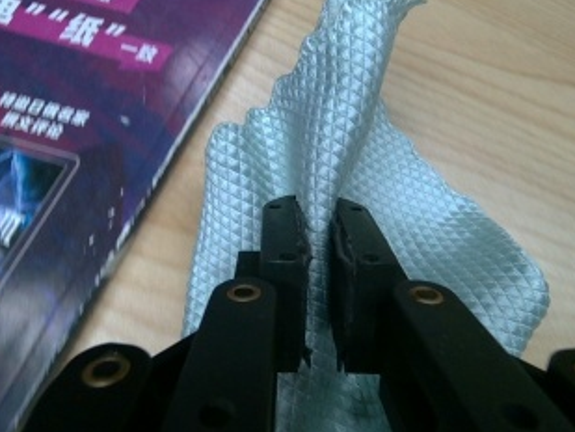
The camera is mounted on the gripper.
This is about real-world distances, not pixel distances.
Euclidean distance the spot at <386, 88> to the spot at <319, 282> ... 3.2 in
distance between the spot at <350, 77> and the spot at <345, 56> ... 0.2 in
lens-to-spot at <242, 40> distance ... 5.6 in
spatial distance the spot at <231, 140> to the spot at <242, 40> ... 2.0 in
